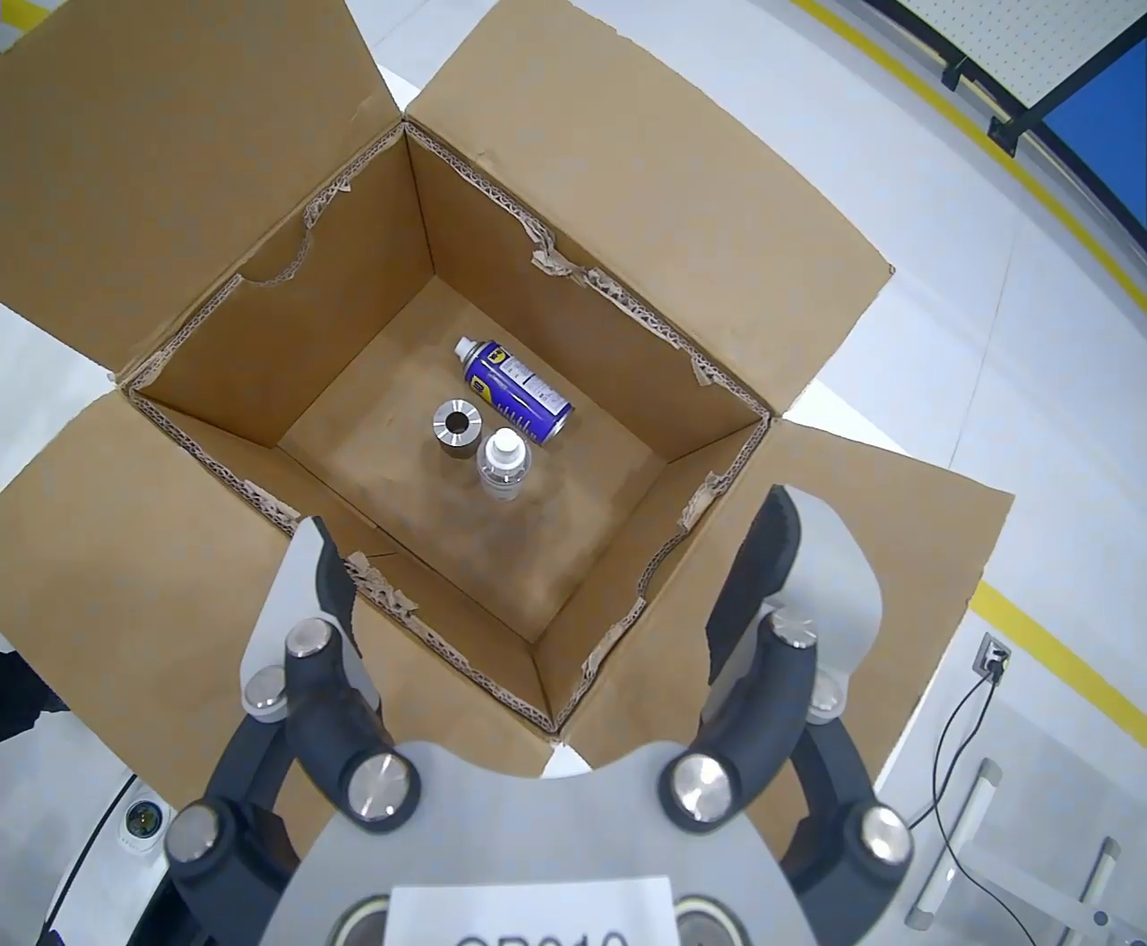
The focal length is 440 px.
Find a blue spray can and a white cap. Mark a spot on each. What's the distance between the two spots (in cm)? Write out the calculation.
Blue spray can: at (515, 387), depth ≈ 36.1 cm
White cap: at (504, 463), depth ≈ 28.2 cm
Offset in the image plane ≈ 6.4 cm
Depth offset = 36.1 - 28.2 = 7.9 cm
Distance = √(offset in the image plane² + depth offset²) = √(6.4² + 7.9²) = 10.2 cm
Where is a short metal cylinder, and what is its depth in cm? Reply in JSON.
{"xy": [457, 427], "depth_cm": 36.1}
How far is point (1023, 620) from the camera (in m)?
1.174
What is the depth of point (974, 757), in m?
1.080
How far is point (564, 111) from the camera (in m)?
0.259
